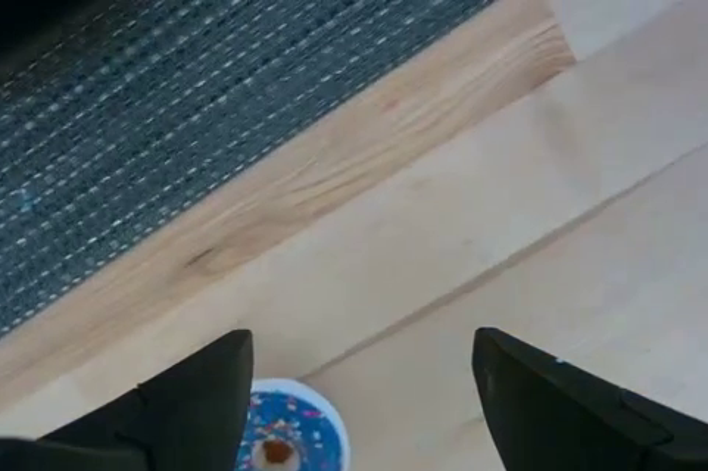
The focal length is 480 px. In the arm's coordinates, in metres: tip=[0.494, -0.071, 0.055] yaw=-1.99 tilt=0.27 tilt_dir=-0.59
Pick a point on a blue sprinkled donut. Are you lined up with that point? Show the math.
Blue sprinkled donut: at (293, 461)
Where the gripper would land: (347, 312)
Error right in the image ≈ -0.019 m
Error up in the image ≈ -0.047 m
Image right, in the arm's axes = (cos(yaw), sin(yaw)) = (cos(-1.99), sin(-1.99)) = (-0.407, -0.913)
Image up, in the arm's axes = (-sin(yaw), cos(yaw)) = (0.913, -0.407)
Move = error right × image right + error up × image up = -0.019 × (-0.407, -0.913) + (-0.047) × (0.913, -0.407) = (-0.035, 0.036) m
Goal = tip + move = (0.494, -0.071) + (-0.035, 0.036) = (0.459, -0.035) m
Distance to move = √((-0.035)² + 0.036²) = 0.050 m
Lined up (within 0.02 m)? 0.050 ≥ 0.02, so no
